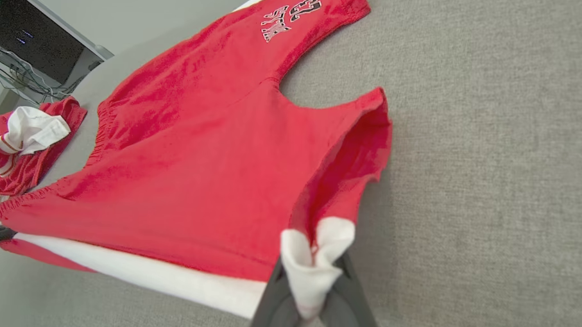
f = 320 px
**Question:** Along the viewing direction, how far away is the spot at pixel 246,179?
A) 2.4 inches B) 8.1 inches C) 4.4 inches D) 1.3 inches
**Answer:** B

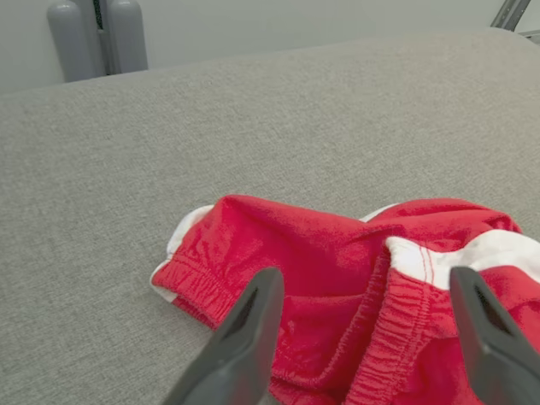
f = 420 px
**Question:** Along the viewing direction, how far away is the spot at pixel 449,102?
A) 30.9 inches B) 15.6 inches
**Answer:** B

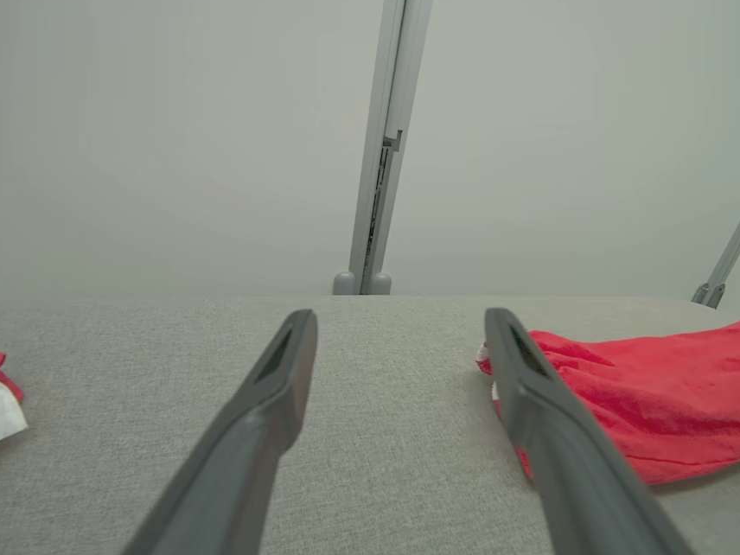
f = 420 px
**Question:** Along the viewing direction, how far away is the spot at pixel 296,365?
A) 1.6 inches B) 7.6 inches C) 3.5 inches
**Answer:** C

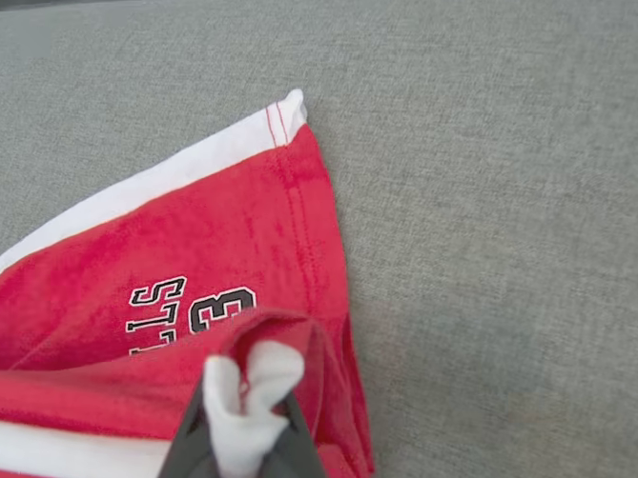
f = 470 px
**Question:** Along the viewing direction, how far away is the spot at pixel 232,72?
A) 8.9 inches B) 5.5 inches
**Answer:** A

